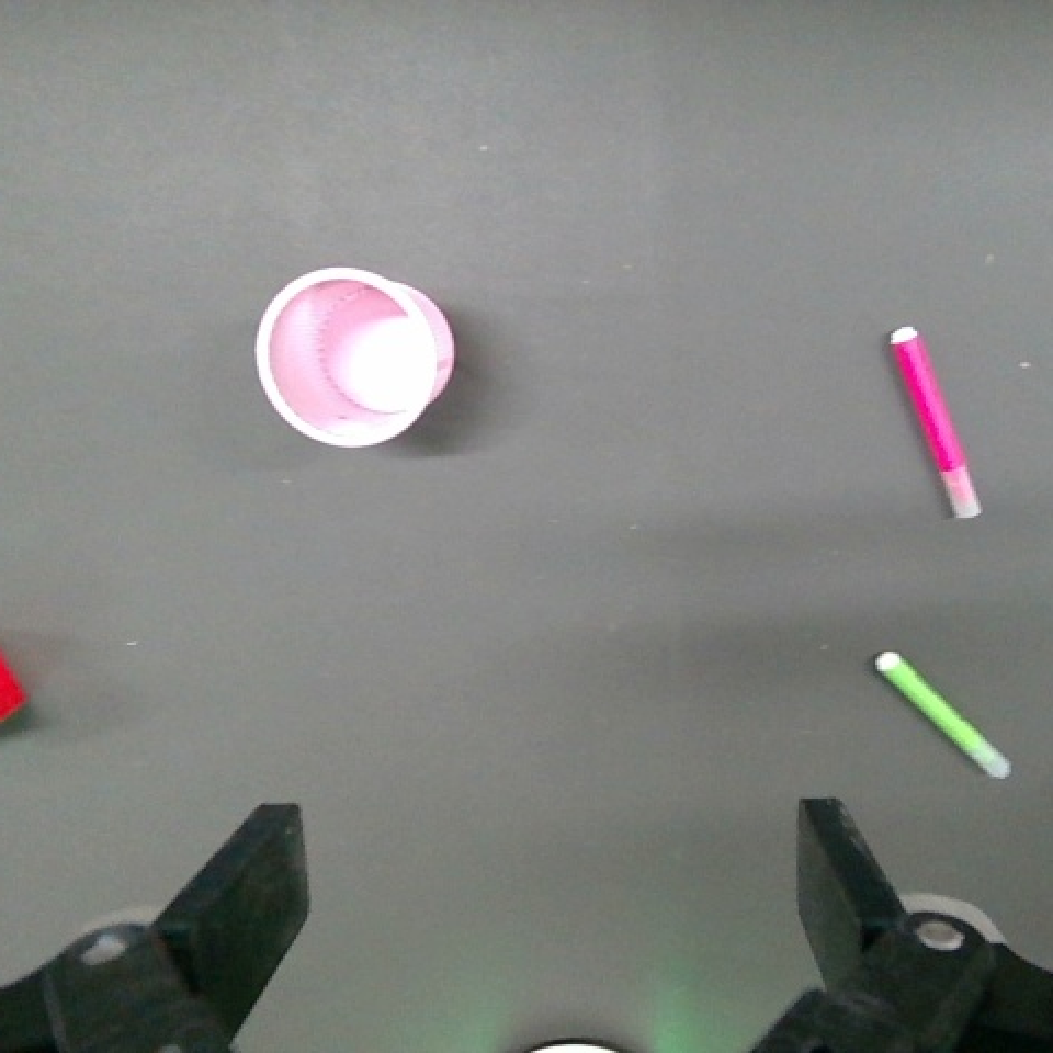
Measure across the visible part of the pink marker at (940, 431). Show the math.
Physical size: about 13.5 cm
Endpoints: (901, 328), (972, 517)
Size in pixels = sqrt((972 - 901)^2 + (517 - 328)^2) = 202 px
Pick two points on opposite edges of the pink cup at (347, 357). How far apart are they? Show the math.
Physical size: about 9.4 cm
Endpoints: (259, 325), (439, 391)
Size in pixels = sqrt((439 - 259)^2 + (391 - 325)^2) = 192 px
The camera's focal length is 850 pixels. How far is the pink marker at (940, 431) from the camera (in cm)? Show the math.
Distance = focal length * physical size / size in pixels = 850 * 13.5 / 202 = 56.8 cm
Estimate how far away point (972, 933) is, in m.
0.105
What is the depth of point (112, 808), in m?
0.599
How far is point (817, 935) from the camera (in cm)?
13.7
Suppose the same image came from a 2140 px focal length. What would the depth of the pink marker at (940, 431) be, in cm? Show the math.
Distance = focal length * physical size / size in pixels = 2140 * 13.5 / 202 = 143.0 cm
